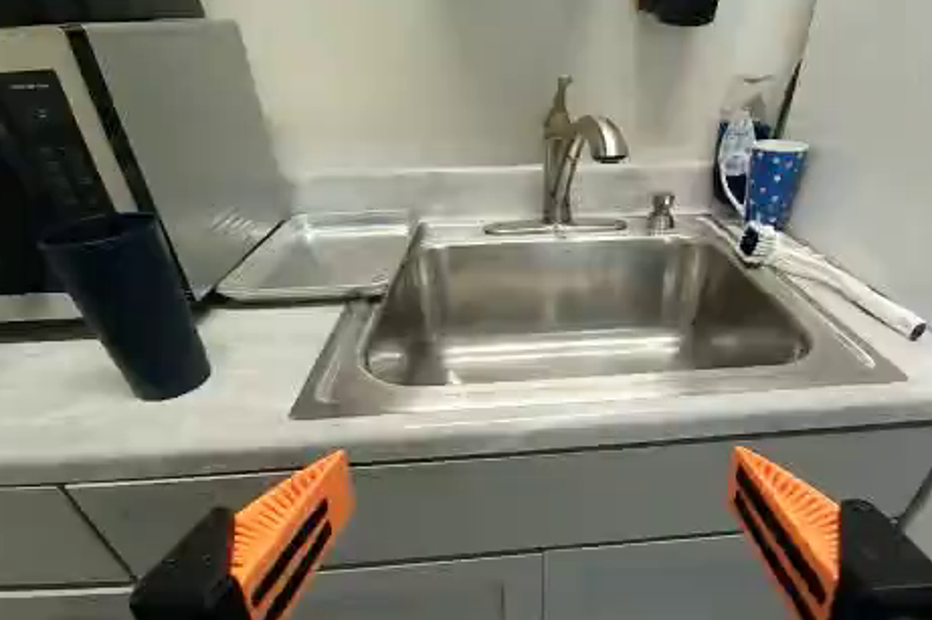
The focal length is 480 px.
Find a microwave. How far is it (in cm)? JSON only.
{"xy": [17, 132], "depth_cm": 44.9}
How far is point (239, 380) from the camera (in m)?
0.520
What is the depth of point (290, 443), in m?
0.453
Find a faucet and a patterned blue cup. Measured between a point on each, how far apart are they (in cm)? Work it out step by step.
Faucet: pixel (569, 132), depth ≈ 73.0 cm
Patterned blue cup: pixel (775, 176), depth ≈ 80.6 cm
Difference in the image plane ≈ 35.3 cm
Depth difference = 80.6 - 73.0 = 7.6 cm
Total distance = √(difference in the image plane² + depth difference²) = √(35.3² + 7.6²) = 36.1 cm
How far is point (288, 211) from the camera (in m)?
0.869
